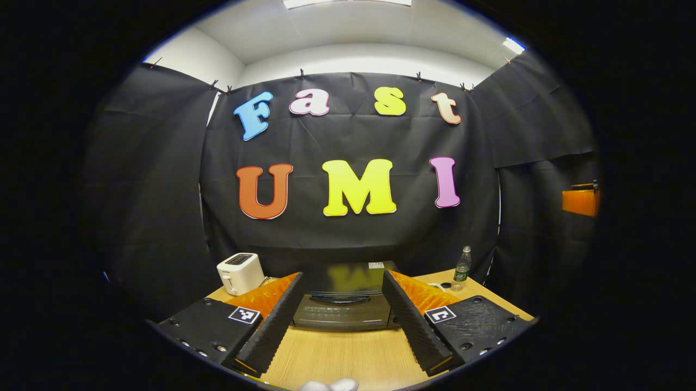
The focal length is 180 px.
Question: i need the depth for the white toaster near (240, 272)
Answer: 46.7 centimetres

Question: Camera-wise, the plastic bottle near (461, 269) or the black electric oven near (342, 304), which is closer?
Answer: The black electric oven

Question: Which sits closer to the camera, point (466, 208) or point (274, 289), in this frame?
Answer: Point (274, 289)

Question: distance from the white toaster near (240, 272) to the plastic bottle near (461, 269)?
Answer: 75.2 centimetres

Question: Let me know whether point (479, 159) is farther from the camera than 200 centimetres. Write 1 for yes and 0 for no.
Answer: 0

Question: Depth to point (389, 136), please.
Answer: 77.0 centimetres

